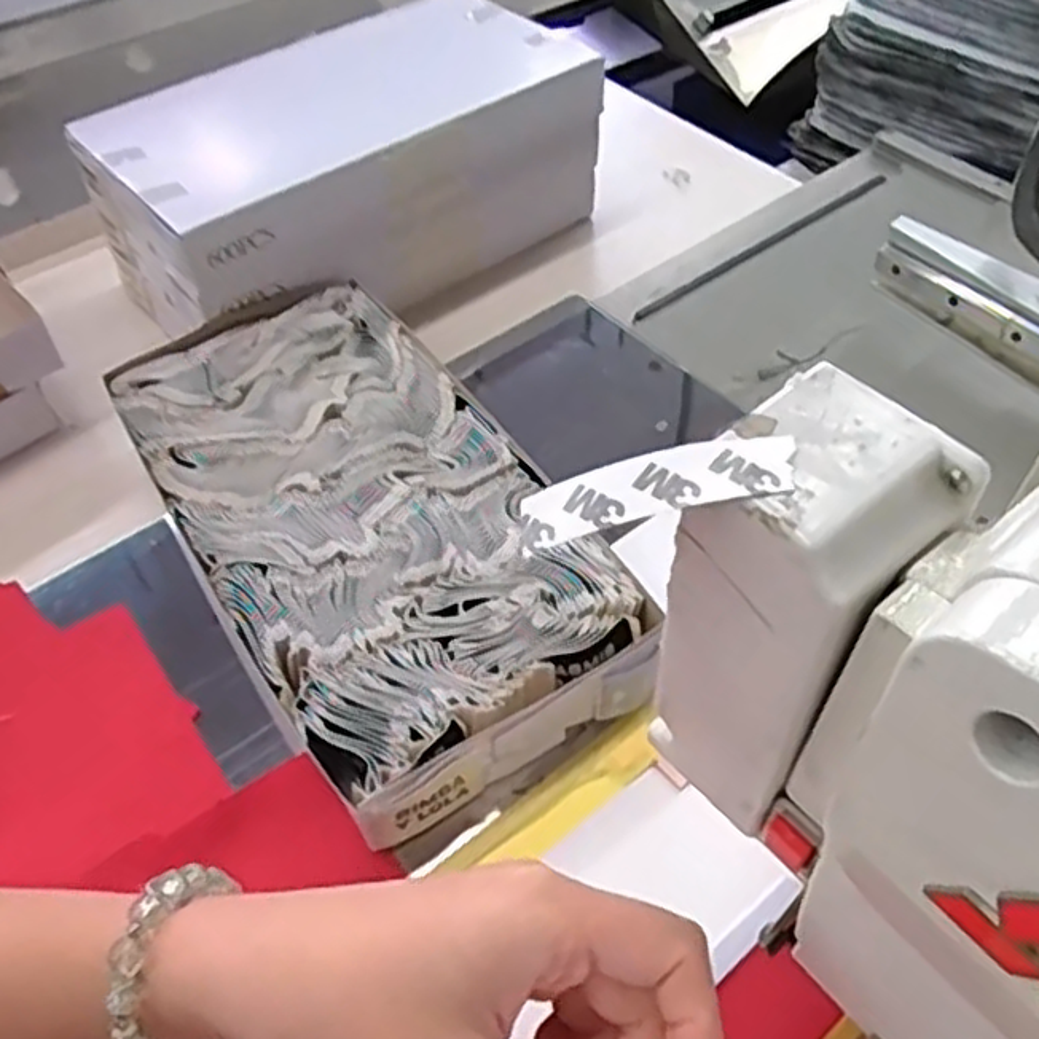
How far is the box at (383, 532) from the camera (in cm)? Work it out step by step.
Endpoints: (211, 324), (526, 785)
Real size: about 28.6 cm
Apparent size = sqrt((526 - 211)^2 + (785 - 324)^2) = 558 px
Focal length: about 960 px
Distance from the camera = focal length * real size / apparent size = 960 * 28.6 / 558 = 49.2 cm
